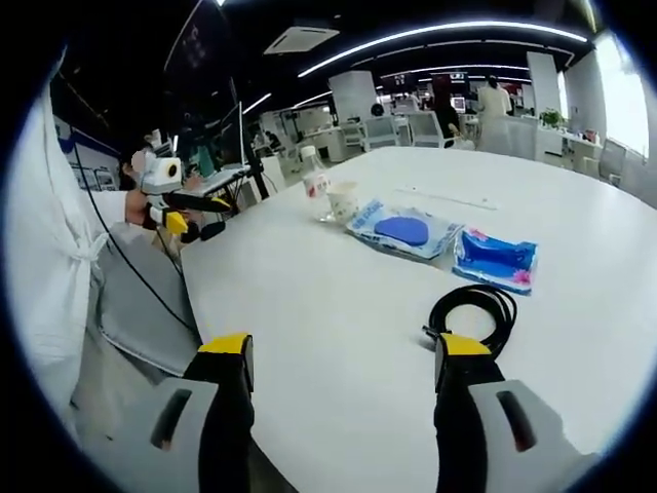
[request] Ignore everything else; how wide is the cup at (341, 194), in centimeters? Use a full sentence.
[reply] In reality, the cup at (341, 194) is 5.5cm wide.
